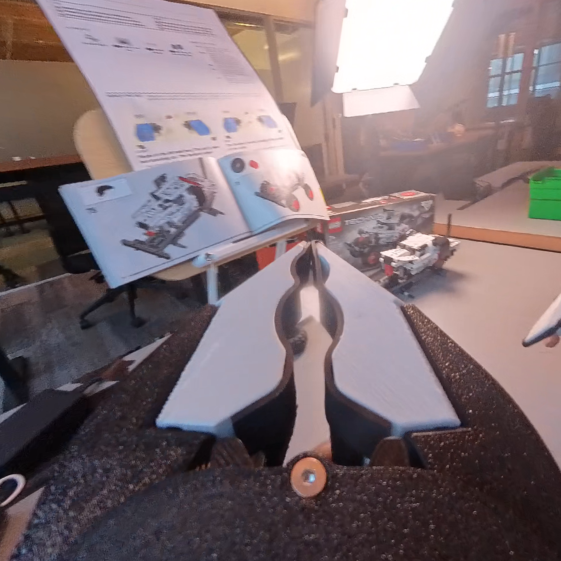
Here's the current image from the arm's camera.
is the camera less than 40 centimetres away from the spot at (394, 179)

no

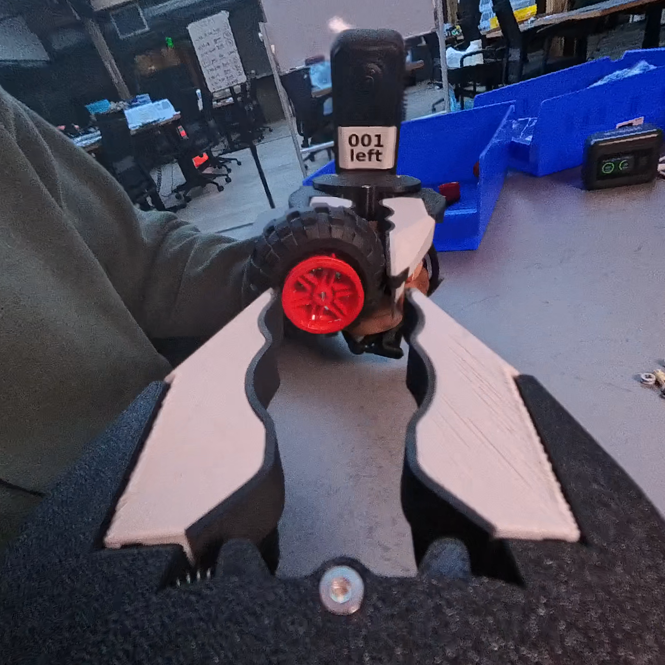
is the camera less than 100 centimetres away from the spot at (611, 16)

no

